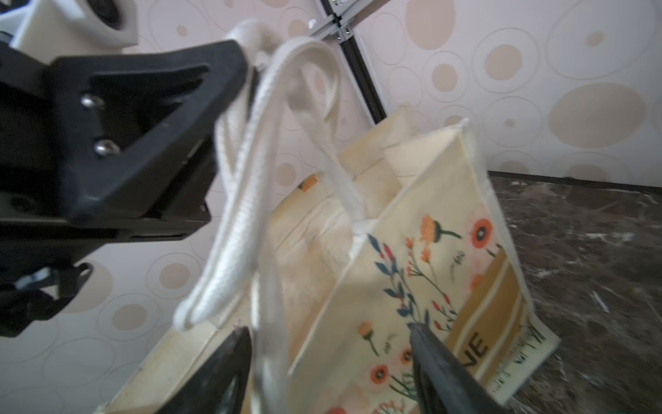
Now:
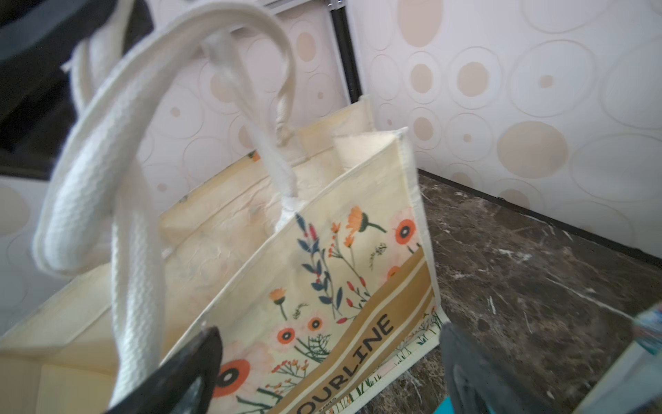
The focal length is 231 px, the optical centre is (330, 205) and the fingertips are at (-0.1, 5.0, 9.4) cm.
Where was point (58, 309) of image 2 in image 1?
[155, 365]
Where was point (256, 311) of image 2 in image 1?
[346, 350]
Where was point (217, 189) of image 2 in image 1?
[275, 225]
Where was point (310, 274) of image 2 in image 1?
[393, 300]
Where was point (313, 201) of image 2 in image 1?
[383, 218]
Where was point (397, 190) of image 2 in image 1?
[465, 189]
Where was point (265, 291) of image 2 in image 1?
[352, 325]
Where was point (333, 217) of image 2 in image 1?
[406, 232]
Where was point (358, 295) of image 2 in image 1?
[444, 314]
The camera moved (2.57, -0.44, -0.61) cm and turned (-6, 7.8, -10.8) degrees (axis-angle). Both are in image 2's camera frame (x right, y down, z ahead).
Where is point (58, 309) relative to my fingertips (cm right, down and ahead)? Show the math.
Match in image 1: (155, 365)
Lens distortion: small
Without the rotation = (155, 365) rotated by (6, -7.8, 10.8) degrees = (85, 309)
Parallax in x = 85 − 58 = 27 px
Pixels from centre = 85 − 330 = -245 px
Depth = (focal length × move right − pixels from centre × move ahead) ÷ parallax = (231 × 2.57 − (-245) × (-0.61)) ÷ 27 = (593.67 − 149.45) ÷ 27 = 444.22 ÷ 27 = 16.5 cm
Right of the camera ≈ -19.5 cm
Down from the camera ≈ 7.0 cm
Offset = (right, down, depth) − fingertips = (-19.5, 7.0, 16.5) − (-0.1, 5.0, 9.4) = (-19.4, 2.0, 7.1) cm
Between the fingers? no
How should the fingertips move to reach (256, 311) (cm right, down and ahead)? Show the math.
Match in image 1: (346, 350)
Lens distortion: small
Without the rotation = (346, 350) rotated by (6, -7.8, 10.8) degrees = (291, 317)
Parallax in x = 291 − 256 = 35 px
Pixels from centre = 291 − 330 = -39 px
Depth = (focal length × move right − pixels from centre × move ahead) ÷ parallax = (231 × 2.57 − (-39) × (-0.61)) ÷ 35 = (593.67 − 23.79) ÷ 35 = 569.88 ÷ 35 = 16.3 cm
Right of the camera ≈ -5.3 cm
Down from the camera ≈ 7.0 cm
Offset = (right, down, depth) − fingertips = (-5.3, 7.0, 16.3) − (-0.1, 5.0, 9.4) = (-5.2, 2.0, 6.9) cm
Between the fingers? no
